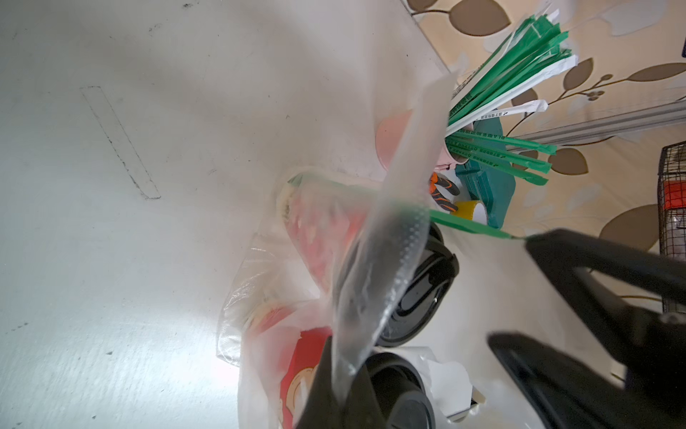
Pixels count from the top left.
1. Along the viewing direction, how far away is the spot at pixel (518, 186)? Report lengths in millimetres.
729 millimetres
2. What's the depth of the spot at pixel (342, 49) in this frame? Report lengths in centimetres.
34.5 centimetres
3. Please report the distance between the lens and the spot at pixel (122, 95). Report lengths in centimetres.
19.6 centimetres
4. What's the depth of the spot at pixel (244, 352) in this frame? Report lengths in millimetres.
248 millimetres
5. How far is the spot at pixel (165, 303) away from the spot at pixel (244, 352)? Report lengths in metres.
0.089 metres
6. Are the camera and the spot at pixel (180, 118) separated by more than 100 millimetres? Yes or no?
yes
